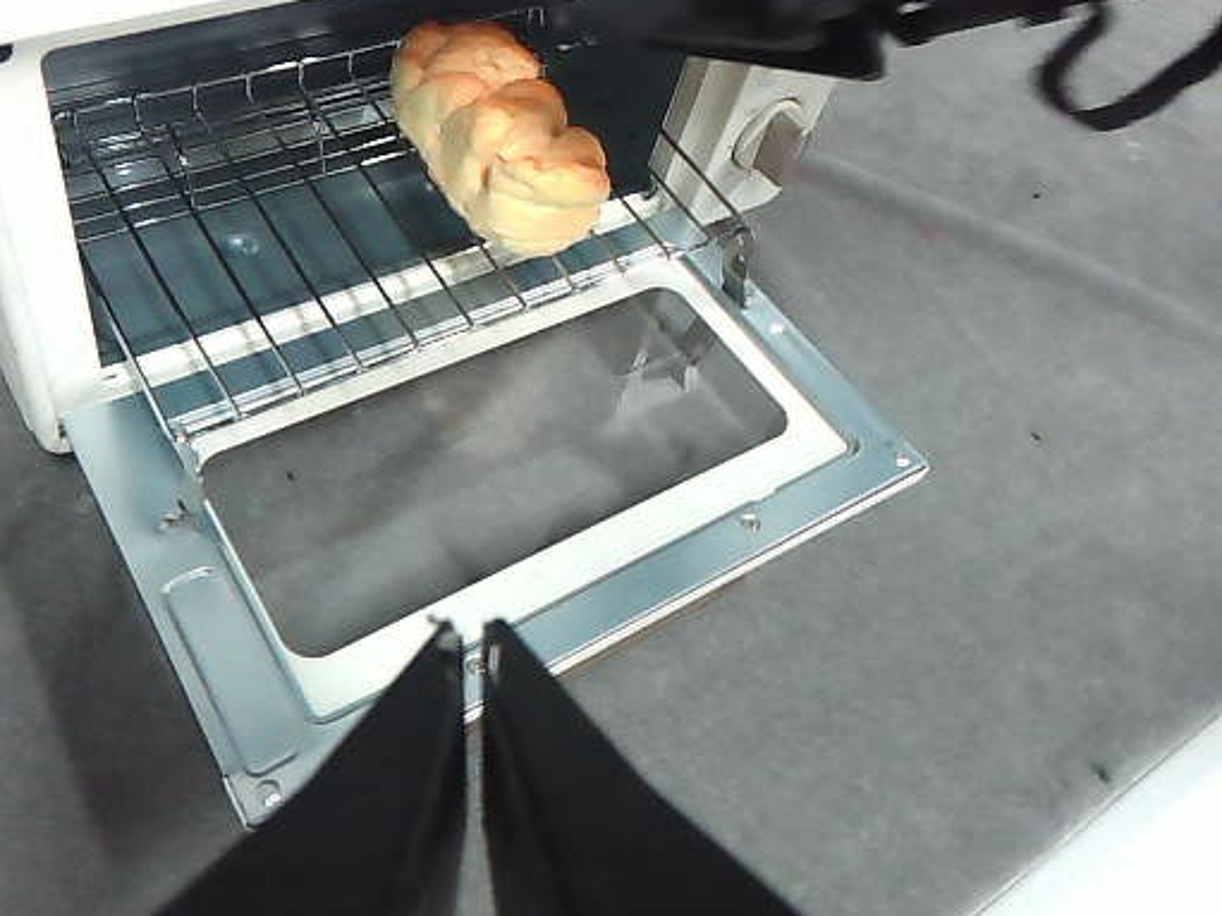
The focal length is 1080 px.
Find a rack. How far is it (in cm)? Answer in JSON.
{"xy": [295, 194], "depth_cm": 48.7}
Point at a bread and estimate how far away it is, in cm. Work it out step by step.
Position in the image: (522, 175)
Endpoints: (416, 27), (575, 240)
Span in the image = √((575 - 416)² + (240 - 27)²) = 266 px
True span ≈ 10.4 cm
Depth = focal length · true span / span in the image = 1080 · 10.4 / 266 = 42.2 cm
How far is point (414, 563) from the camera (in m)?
0.416
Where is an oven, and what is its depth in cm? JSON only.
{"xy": [352, 426], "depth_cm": 45.1}
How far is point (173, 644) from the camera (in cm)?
33.8
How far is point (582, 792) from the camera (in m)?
0.082
